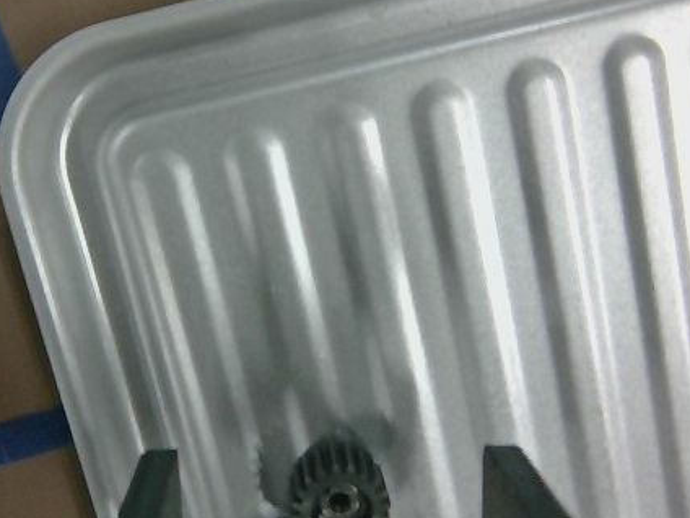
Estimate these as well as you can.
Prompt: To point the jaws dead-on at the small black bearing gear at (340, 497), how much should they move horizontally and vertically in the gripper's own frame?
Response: right by 0.1 in and down by 0.2 in

